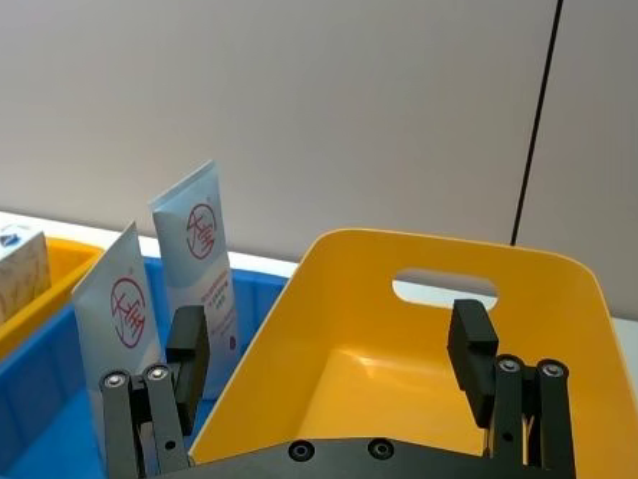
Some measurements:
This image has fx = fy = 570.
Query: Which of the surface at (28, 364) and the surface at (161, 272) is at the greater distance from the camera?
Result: the surface at (161, 272)
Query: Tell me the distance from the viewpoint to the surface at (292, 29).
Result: approximately 516 mm
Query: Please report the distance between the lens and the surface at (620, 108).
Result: approximately 461 mm
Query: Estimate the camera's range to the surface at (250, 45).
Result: approximately 534 mm
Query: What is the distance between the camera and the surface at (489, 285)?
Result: approximately 571 mm
